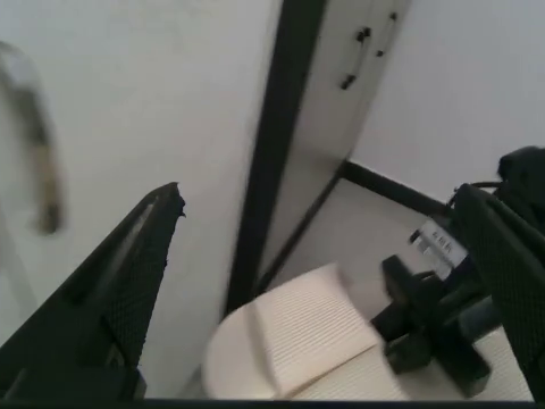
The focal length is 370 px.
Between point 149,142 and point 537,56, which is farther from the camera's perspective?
point 537,56

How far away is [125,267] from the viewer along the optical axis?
0.09 m

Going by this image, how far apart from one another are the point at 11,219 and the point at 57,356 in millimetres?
127

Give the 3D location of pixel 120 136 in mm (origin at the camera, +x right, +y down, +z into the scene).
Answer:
(-88, -39, 219)

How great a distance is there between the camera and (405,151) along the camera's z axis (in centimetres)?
118.3

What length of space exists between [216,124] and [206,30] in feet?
0.26

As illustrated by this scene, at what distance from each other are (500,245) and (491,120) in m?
1.17

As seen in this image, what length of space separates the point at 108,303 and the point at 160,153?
0.640 ft

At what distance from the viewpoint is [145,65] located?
0.740 feet

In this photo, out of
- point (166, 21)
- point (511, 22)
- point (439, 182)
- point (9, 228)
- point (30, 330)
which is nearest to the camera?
point (30, 330)

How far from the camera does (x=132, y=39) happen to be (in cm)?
21.1

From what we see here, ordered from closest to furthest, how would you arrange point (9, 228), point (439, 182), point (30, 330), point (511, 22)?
point (30, 330) → point (9, 228) → point (511, 22) → point (439, 182)

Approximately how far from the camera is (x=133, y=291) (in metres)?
0.09

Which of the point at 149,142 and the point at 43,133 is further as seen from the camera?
the point at 149,142

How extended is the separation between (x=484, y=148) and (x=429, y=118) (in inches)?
7.55

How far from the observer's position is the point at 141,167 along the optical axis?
24.5cm

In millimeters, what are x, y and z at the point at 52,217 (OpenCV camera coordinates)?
(-109, 6, 187)

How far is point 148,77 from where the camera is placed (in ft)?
0.76

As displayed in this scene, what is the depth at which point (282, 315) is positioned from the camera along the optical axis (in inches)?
11.71

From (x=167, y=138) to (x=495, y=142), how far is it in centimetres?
113.9

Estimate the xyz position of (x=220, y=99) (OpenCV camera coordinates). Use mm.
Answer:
(-45, -92, 325)

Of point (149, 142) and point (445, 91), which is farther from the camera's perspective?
point (445, 91)

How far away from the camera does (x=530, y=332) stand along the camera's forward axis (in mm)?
83
